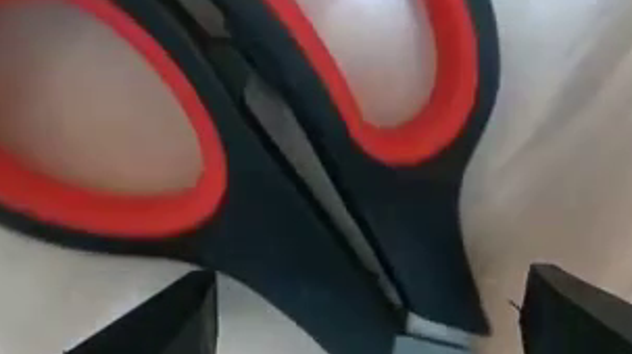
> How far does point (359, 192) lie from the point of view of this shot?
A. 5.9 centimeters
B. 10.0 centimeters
B
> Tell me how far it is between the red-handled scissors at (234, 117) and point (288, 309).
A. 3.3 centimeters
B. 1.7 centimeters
A
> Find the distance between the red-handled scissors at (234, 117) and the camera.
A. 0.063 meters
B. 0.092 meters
B
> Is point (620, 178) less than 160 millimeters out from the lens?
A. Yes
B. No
A
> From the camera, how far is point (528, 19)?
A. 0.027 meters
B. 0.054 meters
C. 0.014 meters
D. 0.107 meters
D
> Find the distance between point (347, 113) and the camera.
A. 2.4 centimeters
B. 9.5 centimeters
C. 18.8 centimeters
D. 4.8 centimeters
B
